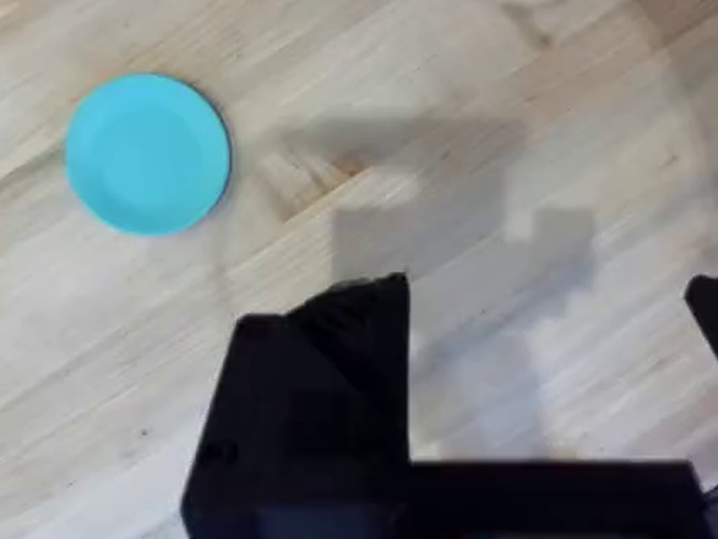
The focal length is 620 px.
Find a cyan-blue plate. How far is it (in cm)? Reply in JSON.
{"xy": [147, 138], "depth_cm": 44.6}
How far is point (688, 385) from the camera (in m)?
0.482
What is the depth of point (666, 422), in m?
0.483
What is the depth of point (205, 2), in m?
0.445
